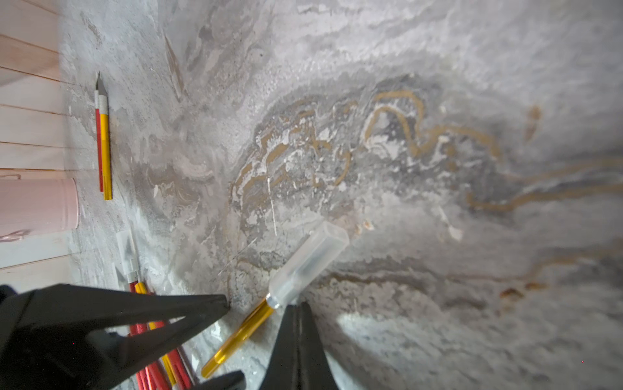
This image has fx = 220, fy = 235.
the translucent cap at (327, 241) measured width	13 mm
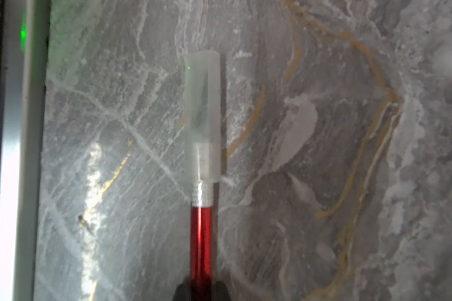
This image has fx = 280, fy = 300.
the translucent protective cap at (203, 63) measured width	13 mm
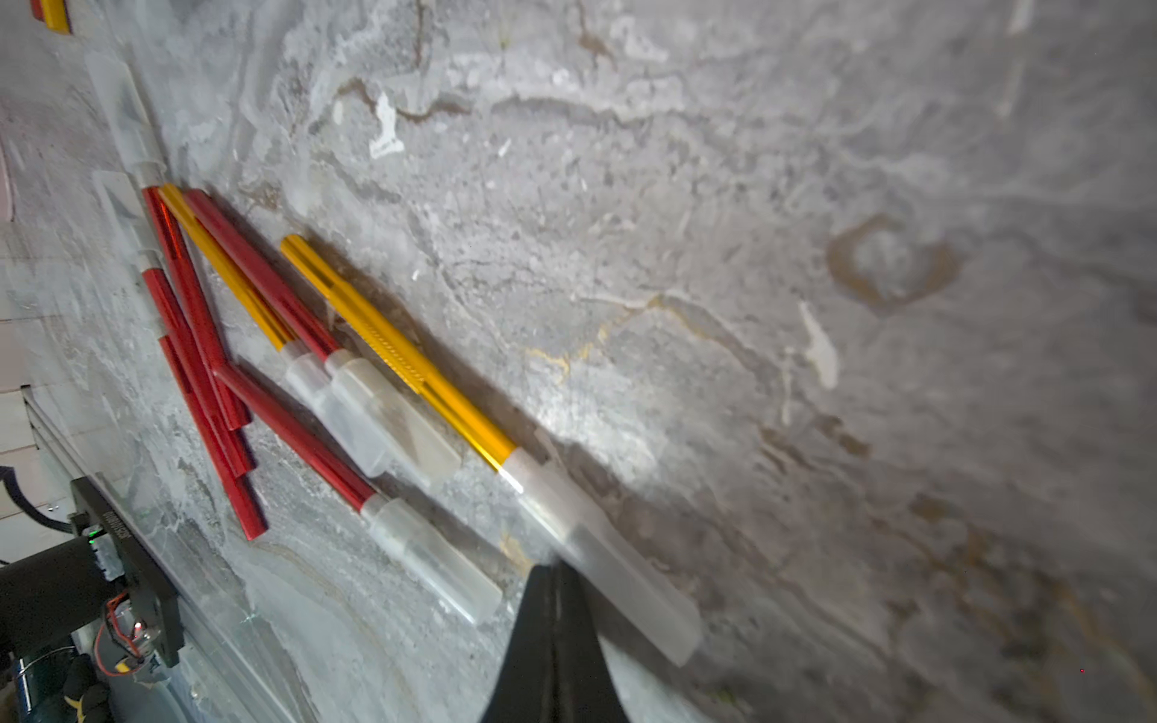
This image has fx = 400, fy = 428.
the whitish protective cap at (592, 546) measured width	11 mm
